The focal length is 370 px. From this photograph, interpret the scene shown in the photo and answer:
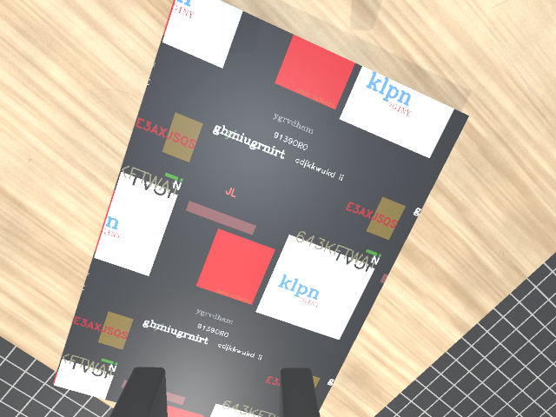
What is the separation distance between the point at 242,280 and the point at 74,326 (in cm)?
9.6

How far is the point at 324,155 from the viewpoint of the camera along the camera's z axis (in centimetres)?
18.7

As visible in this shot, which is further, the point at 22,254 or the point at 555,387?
the point at 555,387

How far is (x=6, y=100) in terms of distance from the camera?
0.592 ft

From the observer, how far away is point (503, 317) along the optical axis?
0.761 feet

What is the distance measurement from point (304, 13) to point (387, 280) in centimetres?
15.2

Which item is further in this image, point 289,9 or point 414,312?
point 414,312

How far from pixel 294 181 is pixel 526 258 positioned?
0.493ft

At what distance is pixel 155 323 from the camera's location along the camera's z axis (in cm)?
20.4

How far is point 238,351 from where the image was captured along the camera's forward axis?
0.695ft

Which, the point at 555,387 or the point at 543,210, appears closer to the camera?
the point at 543,210

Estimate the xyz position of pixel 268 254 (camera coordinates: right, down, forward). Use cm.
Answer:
(-0.5, 2.5, 19.8)

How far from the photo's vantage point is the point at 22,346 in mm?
213

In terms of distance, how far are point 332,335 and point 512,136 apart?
15.0 cm

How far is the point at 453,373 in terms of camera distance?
0.24 m

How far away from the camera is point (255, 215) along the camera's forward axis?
0.632 ft

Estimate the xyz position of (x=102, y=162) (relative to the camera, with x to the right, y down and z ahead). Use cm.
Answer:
(-9.1, -2.4, 19.1)
